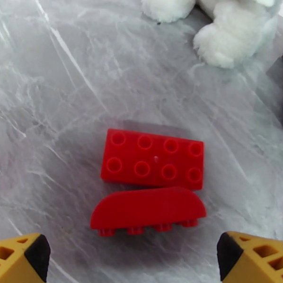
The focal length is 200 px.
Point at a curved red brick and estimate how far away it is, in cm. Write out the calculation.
Pixel: (147, 211)
Endpoints: (145, 189), (149, 226)
Span in pixels = √((149 − 145)² + (226 − 189)²) = 37 px
Actual span ≈ 2.0 cm
Distance from the camera = focal length × actual span ÷ span in pixels = 200 × 2.0 ÷ 37 = 10.8 cm
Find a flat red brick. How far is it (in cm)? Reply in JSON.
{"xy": [152, 158], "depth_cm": 11.8}
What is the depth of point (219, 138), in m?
0.147
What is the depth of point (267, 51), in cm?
18.8
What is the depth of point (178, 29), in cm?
18.1
